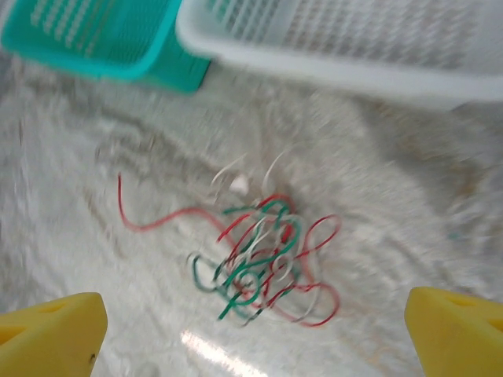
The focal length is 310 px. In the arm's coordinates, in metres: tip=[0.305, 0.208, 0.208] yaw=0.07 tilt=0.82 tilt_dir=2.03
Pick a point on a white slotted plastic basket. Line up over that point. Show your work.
White slotted plastic basket: at (430, 54)
Where the gripper would land: (340, 290)
Gap right in the picture ≈ 0.099 m
Gap up in the picture ≈ 0.198 m
Picture right, in the arm's axes = (cos(yaw), sin(yaw)) = (cos(0.07), sin(0.07)) = (0.998, 0.070)
Picture up, in the arm's axes = (-sin(yaw), cos(yaw)) = (-0.070, 0.998)
Move = gap right × picture right + gap up × picture up = 0.099 × (0.998, 0.070) + 0.198 × (-0.070, 0.998) = (0.085, 0.205) m
New position = tip + move = (0.305, 0.208) + (0.085, 0.205) = (0.390, 0.413) m
Length of the move = √(0.085² + 0.205²) = 0.222 m
Lined up to begin with (within 0.02 m)? 0.222 ≥ 0.02, so no
